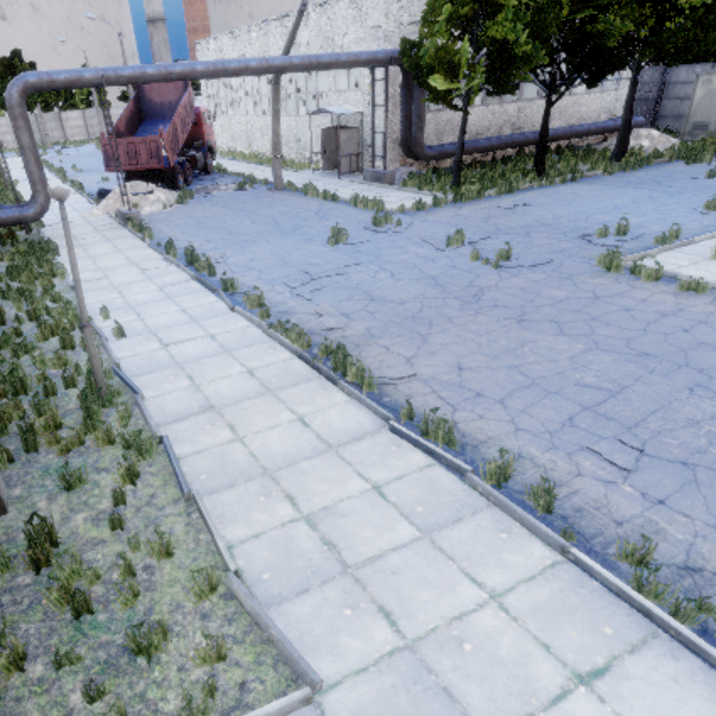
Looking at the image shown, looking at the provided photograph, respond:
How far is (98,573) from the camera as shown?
521 cm

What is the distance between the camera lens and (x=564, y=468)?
7081 mm

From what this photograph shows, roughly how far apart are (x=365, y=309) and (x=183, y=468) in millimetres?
6421

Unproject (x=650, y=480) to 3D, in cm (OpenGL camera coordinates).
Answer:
(349, -152, -687)

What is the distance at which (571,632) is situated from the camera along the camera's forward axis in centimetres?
486

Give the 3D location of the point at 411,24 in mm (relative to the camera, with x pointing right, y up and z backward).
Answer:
(2222, 15328, -27873)

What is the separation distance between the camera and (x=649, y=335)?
10.8 meters

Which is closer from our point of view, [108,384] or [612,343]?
[108,384]

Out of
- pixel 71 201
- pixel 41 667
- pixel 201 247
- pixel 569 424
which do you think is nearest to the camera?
pixel 41 667

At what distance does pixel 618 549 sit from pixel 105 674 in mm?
5224

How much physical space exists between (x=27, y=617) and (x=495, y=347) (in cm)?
854

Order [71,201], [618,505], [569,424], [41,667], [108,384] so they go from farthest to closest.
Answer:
[71,201], [108,384], [569,424], [618,505], [41,667]

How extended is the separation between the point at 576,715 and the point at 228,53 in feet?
152

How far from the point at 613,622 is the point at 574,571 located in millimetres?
615

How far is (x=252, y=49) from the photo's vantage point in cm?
3838

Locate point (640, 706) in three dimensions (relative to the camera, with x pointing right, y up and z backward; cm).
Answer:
(221, -276, -426)

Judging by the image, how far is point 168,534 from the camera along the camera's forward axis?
19.3ft

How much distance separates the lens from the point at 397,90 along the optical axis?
28.6 m

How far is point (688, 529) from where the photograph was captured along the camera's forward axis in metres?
6.11

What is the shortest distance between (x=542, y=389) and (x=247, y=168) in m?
32.3

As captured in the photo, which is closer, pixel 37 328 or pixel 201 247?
pixel 37 328

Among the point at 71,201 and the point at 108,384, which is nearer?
the point at 108,384

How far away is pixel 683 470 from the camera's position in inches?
278
